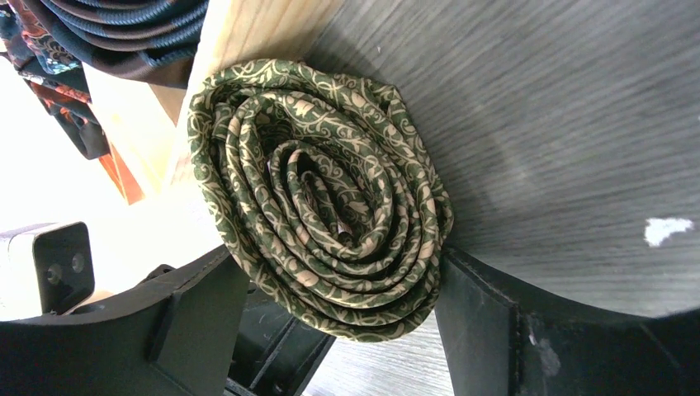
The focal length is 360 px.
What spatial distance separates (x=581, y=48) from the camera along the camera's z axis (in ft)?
0.237

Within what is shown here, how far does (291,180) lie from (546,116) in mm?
73

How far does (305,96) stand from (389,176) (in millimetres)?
37

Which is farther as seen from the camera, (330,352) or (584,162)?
(330,352)

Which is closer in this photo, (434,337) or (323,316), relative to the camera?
(323,316)

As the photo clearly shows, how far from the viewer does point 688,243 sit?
3.00 inches

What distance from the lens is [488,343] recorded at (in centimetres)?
9.0

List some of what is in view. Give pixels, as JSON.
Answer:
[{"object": "coiled olive-gold tie", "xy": [322, 198]}]

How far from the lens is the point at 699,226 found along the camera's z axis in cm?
7.3

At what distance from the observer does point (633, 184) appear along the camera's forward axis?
7.8cm

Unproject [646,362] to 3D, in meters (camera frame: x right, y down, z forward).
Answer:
(0.040, 0.021, 0.047)

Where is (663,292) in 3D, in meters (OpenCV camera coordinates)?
(0.076, 0.022, 0.085)

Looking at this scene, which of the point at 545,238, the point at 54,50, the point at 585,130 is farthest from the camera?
the point at 54,50

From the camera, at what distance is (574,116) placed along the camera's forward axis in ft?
0.260

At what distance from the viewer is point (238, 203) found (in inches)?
4.48

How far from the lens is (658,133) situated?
0.231 feet

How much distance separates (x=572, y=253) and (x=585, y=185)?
2.1 cm

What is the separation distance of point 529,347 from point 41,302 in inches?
7.48
